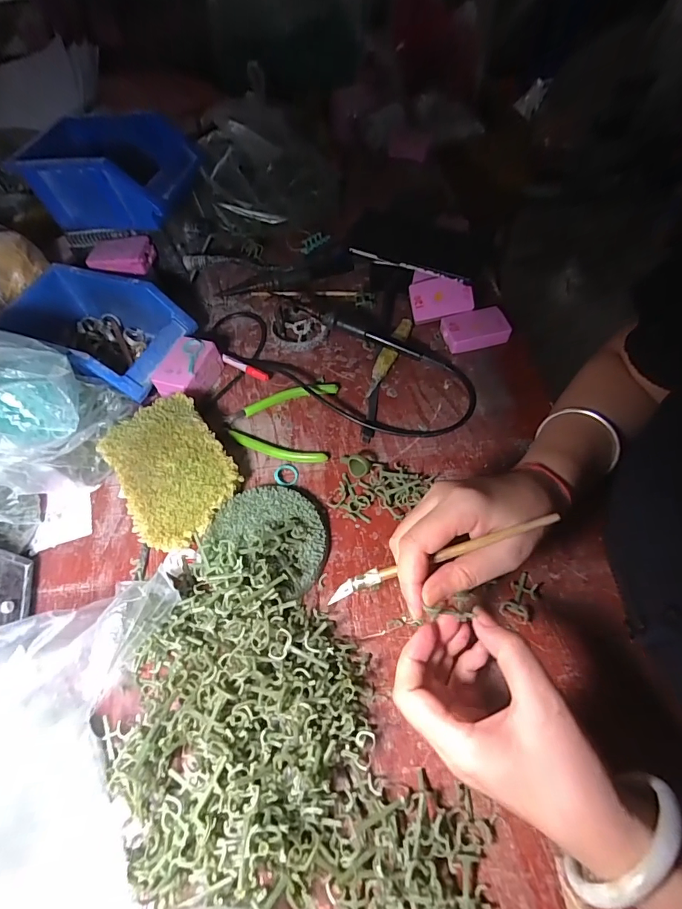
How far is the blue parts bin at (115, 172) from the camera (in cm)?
50.4
